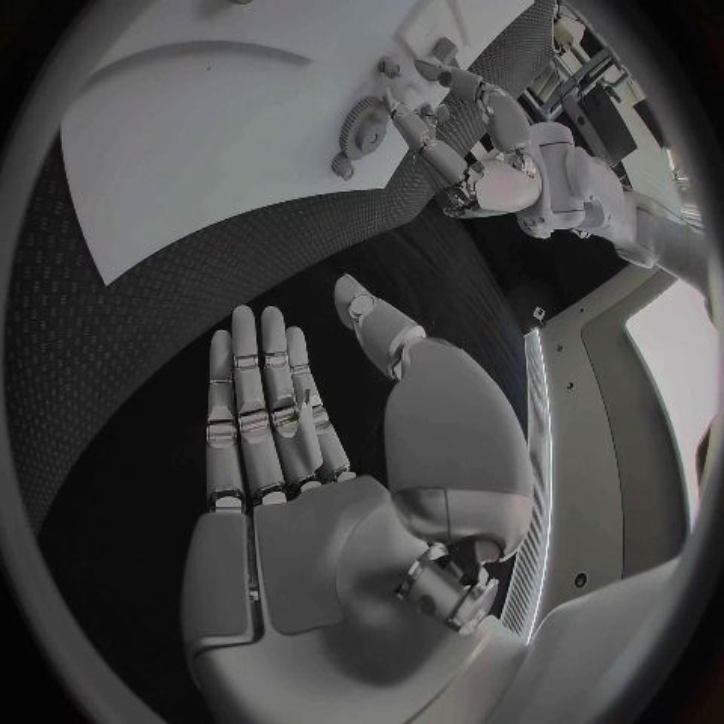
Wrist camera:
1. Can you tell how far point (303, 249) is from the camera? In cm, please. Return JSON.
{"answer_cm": 28.9}
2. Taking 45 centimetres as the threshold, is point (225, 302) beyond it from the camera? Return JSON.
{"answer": false}
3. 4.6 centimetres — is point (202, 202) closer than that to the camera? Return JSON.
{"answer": false}
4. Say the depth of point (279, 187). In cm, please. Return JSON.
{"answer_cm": 15.7}
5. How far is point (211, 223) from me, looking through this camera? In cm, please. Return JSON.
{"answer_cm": 12.6}
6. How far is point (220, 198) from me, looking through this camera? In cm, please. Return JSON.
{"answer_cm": 11.6}
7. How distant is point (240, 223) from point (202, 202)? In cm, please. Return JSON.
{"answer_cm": 5.6}
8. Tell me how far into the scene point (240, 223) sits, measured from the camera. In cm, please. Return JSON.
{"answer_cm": 16.0}
